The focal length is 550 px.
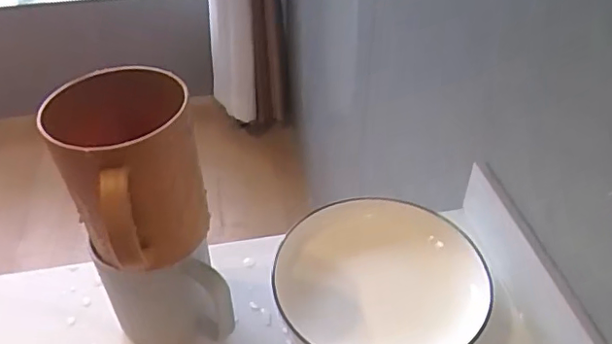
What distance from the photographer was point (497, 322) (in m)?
0.458

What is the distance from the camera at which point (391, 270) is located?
44.8cm

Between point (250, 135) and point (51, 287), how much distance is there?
150.4cm

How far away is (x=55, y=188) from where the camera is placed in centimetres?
178.9

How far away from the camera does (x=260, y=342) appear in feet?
1.453

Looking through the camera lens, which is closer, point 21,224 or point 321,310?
point 321,310

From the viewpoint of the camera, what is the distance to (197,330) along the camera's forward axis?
1.399 ft

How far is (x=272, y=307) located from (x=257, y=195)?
61.45 inches

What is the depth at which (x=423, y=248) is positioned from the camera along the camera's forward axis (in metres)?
0.449

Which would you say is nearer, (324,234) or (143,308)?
(143,308)

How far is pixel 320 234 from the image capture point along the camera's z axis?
0.496m

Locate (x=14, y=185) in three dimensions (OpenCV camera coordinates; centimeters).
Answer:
(-94.8, 4.3, 179.2)

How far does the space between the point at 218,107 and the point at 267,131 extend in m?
0.203

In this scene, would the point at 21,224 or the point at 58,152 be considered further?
the point at 21,224

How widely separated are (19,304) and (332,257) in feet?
0.884

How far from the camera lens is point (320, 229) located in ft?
1.639

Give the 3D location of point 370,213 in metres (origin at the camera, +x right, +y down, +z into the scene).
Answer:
(0.059, 0.038, 0.501)

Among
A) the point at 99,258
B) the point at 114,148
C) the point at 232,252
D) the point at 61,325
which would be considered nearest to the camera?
the point at 114,148

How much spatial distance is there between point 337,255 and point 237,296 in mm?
94

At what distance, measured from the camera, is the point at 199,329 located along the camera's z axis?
0.426 m

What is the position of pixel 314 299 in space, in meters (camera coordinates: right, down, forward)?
(0.007, 0.104, 0.449)

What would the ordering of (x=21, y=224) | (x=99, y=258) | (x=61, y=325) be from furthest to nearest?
1. (x=21, y=224)
2. (x=61, y=325)
3. (x=99, y=258)

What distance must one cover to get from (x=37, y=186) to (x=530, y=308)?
1.709m
